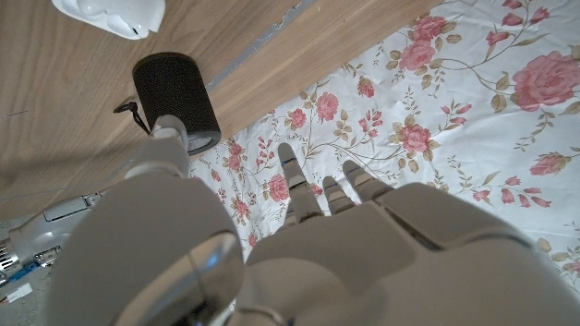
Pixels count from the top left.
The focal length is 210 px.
real distance point (228, 66) to point (124, 78): 134 mm
camera proximity point (395, 97) vs point (228, 66): point (228, 66)
camera-to-point (216, 67) distance: 304 mm
more distant: point (124, 78) or point (294, 80): point (294, 80)
3D distance between point (395, 97) and point (68, 163): 677 mm
camera-to-point (68, 163) distance: 388 mm
estimated 3D distance, point (294, 80) to point (216, 67): 205 mm
